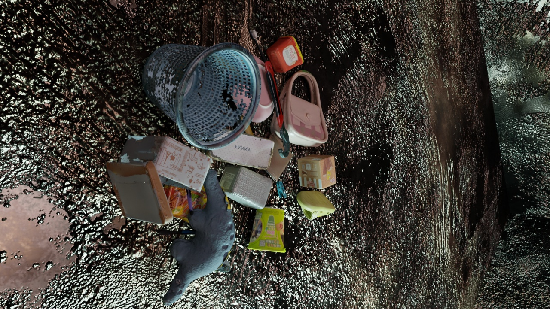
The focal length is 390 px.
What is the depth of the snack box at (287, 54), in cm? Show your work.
Endpoints: (278, 38), (291, 69)
True size ≈ 9.7 cm
Apparent size = √((291 - 278)² + (69 - 38)²) = 34 px
Depth = focal length × true size / apparent size = 390 × 9.7 / 34 = 111.3 cm
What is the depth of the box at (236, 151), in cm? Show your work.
Endpoints: (207, 151), (269, 164)
True size ≈ 16.6 cm
Apparent size = √((269 - 207)² + (164 - 151)²) = 63 px
Depth = focal length × true size / apparent size = 390 × 16.6 / 63 = 102.8 cm
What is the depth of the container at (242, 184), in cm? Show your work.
Endpoints: (221, 176), (268, 196)
True size ≈ 13.9 cm
Apparent size = √((268 - 221)² + (196 - 176)²) = 51 px
Depth = focal length × true size / apparent size = 390 × 13.9 / 51 = 106.3 cm
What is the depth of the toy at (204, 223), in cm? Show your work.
Endpoints: (223, 190), (165, 305)
True size ≈ 31.4 cm
Apparent size = √((223 - 165)² + (305 - 190)²) = 129 px
Depth = focal length × true size / apparent size = 390 × 31.4 / 129 = 94.9 cm
